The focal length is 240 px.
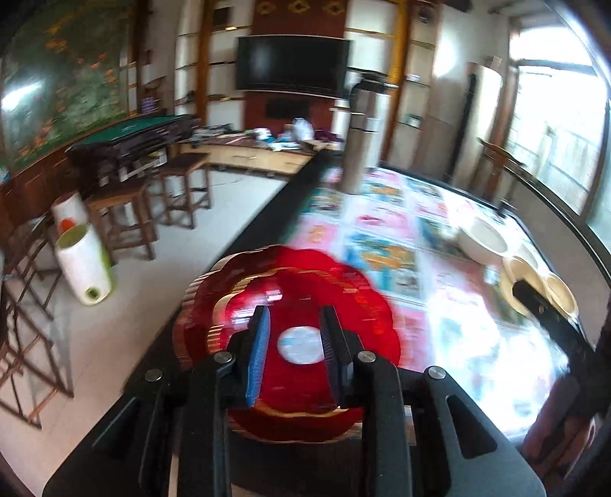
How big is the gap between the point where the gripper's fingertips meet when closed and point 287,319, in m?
0.11

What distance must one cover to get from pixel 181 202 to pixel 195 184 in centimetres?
41.3

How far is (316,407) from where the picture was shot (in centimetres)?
15.8

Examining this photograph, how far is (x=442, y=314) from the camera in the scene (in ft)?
0.88

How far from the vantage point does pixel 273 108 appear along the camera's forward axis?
2.31m

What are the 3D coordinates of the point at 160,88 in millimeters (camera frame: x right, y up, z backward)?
(-1854, 2270, -2320)

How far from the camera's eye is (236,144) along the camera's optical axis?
2.25m

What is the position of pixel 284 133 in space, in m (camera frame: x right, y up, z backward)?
(-0.100, 1.293, -2.377)

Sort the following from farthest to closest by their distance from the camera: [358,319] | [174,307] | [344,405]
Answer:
[174,307] → [358,319] → [344,405]

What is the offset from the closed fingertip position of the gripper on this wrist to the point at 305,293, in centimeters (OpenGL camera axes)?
(1.3, -1.0, -11.5)

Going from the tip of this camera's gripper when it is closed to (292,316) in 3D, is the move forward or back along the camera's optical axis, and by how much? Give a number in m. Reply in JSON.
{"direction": "forward", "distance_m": 0.104}

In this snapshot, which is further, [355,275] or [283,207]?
[283,207]

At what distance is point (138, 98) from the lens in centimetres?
215.9

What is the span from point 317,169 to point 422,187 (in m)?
0.34

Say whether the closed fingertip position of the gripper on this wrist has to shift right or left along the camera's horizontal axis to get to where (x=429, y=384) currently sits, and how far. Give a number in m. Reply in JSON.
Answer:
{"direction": "right", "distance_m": 0.043}

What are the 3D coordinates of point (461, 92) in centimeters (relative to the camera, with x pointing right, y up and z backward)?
(171.9, 161.1, -151.5)

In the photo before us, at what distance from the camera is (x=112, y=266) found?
1185mm

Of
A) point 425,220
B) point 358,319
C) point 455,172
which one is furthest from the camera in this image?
point 455,172

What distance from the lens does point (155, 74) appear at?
7.172 feet

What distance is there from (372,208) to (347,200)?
0.06 meters

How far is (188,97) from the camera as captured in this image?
7.589 feet

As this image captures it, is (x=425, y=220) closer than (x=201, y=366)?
No

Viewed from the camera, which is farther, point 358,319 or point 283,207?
point 283,207

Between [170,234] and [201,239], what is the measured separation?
0.25 meters

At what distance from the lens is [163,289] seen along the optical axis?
1126 mm

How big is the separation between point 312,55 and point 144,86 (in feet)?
7.45

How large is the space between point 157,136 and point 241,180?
1.05 meters
